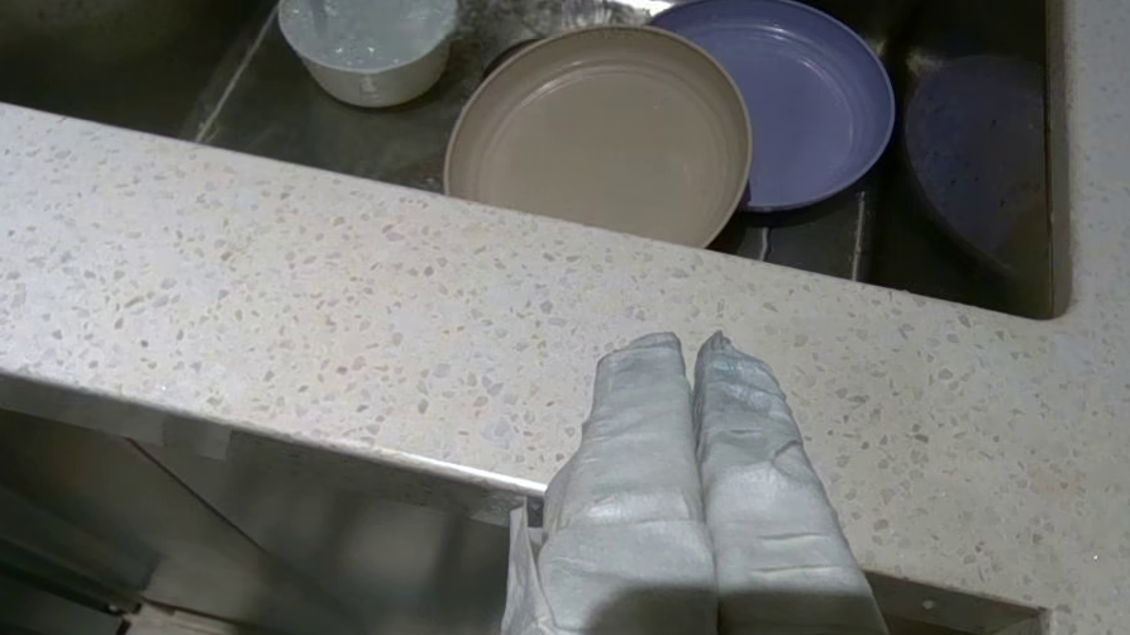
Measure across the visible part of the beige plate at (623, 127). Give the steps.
Real span ≈ 18.3 cm
Endpoints: (472, 95), (750, 154)
Apparent span = sqrt((750 - 472)^2 + (154 - 95)^2) = 284 px
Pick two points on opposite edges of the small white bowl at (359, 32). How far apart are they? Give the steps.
Real span ≈ 11.2 cm
Endpoints: (282, 32), (453, 32)
Apparent span = 453 - 282 = 171 px
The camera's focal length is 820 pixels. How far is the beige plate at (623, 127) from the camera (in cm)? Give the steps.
Depth = focal length * real span / apparent span = 820 * 18.3 / 284 = 52.8 cm
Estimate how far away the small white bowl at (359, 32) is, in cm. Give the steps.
Depth = focal length * real span / apparent span = 820 * 11.2 / 171 = 53.7 cm
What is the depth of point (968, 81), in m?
0.404
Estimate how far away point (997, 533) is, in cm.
23.4
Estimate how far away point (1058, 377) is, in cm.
25.6
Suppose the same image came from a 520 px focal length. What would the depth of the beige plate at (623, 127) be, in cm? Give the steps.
Depth = focal length * real span / apparent span = 520 * 18.3 / 284 = 33.5 cm
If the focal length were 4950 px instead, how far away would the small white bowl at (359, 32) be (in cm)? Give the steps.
Depth = focal length * real span / apparent span = 4950 * 11.2 / 171 = 324.2 cm
